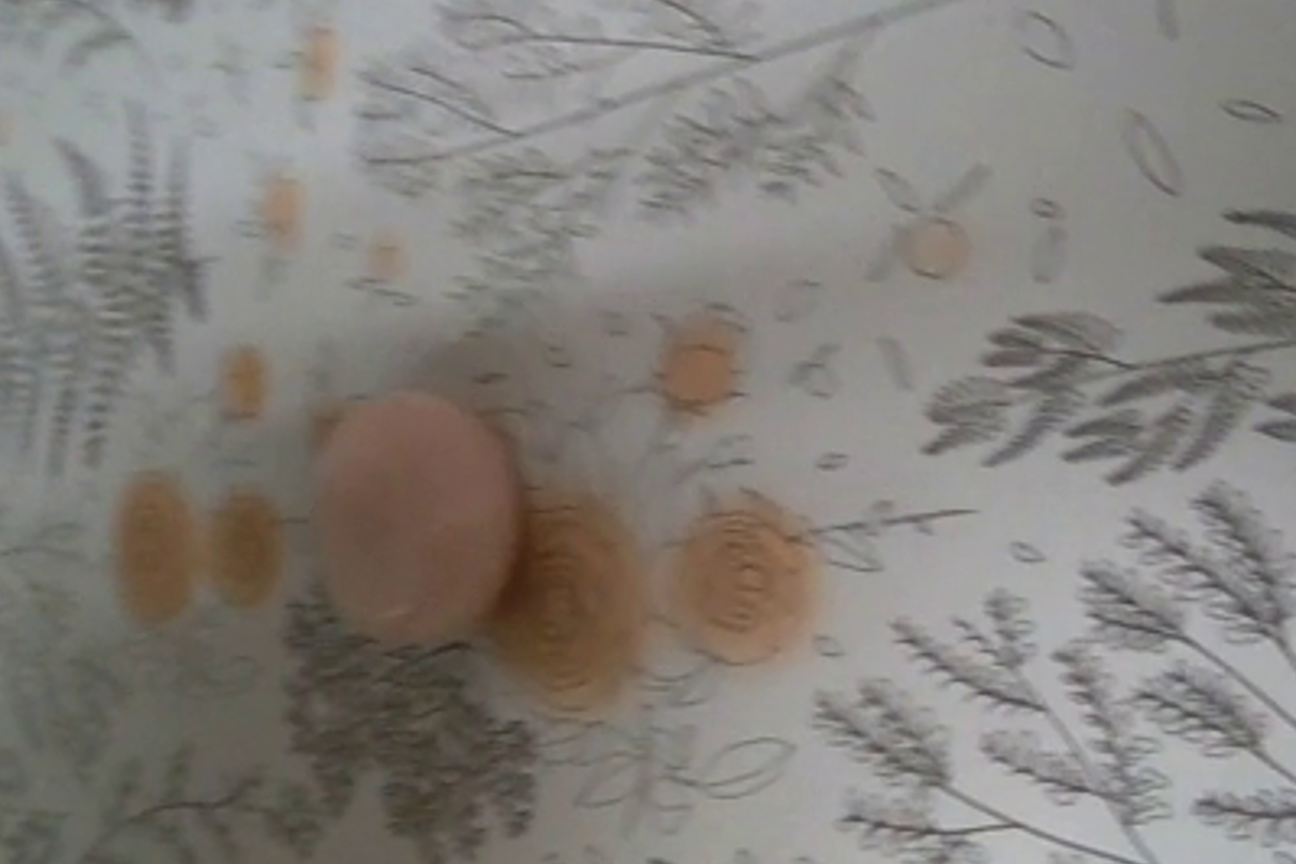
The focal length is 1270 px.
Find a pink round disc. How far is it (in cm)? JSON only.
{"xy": [420, 505], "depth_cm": 23.7}
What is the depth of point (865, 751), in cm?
20.1
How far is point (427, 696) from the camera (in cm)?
26.4
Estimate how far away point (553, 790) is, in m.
0.242
